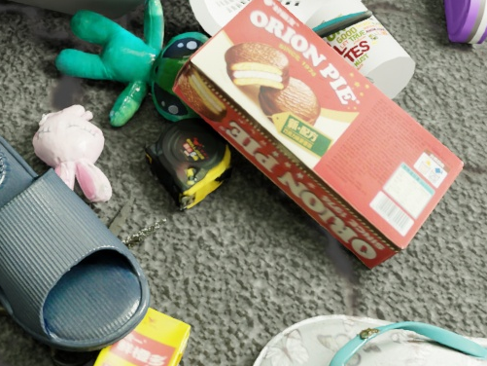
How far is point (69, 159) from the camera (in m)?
0.774
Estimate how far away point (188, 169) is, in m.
0.782
